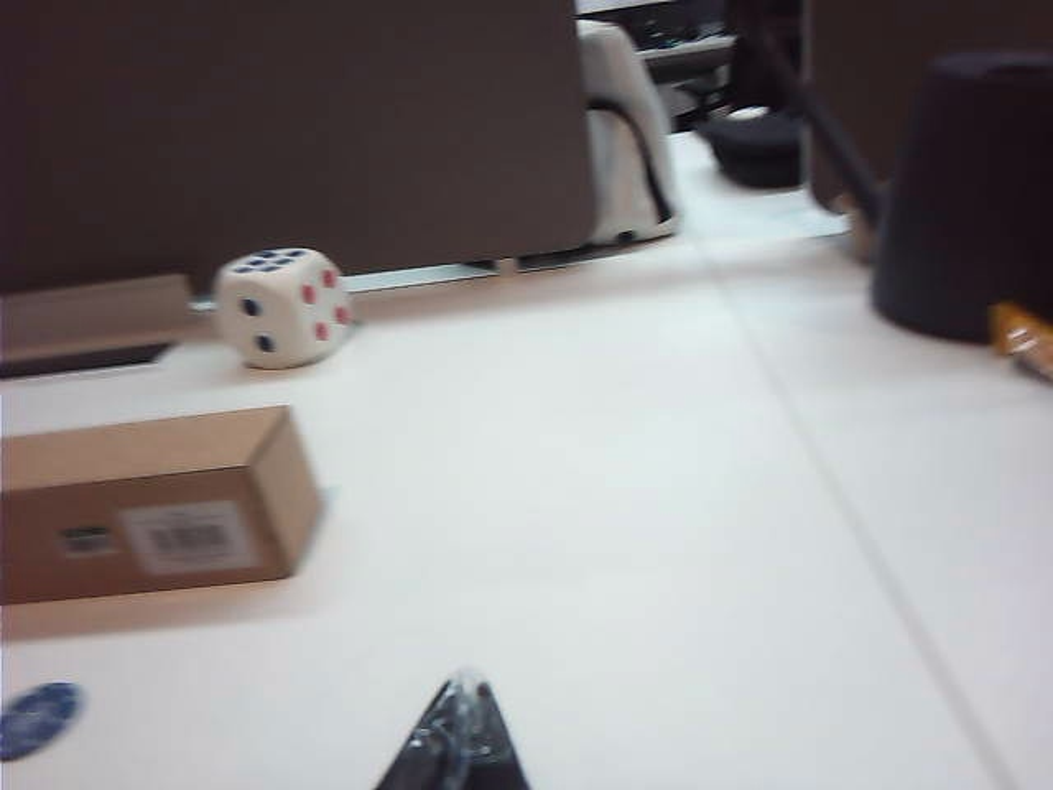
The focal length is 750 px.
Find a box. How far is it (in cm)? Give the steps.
Position in the image: (157, 502)
Edge pixels: (148, 419), (164, 590)
Apparent size = sqrt((164 - 148)**2 + (590 - 419)**2) = 172 px
Actual size ~ 9.1 cm
Depth = focal length * actual size / apparent size = 750 * 9.1 / 172 = 39.7 cm
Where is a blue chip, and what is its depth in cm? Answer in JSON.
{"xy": [37, 718], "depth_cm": 31.8}
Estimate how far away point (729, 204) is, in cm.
89.2
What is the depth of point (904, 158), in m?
0.511
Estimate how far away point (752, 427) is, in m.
0.442
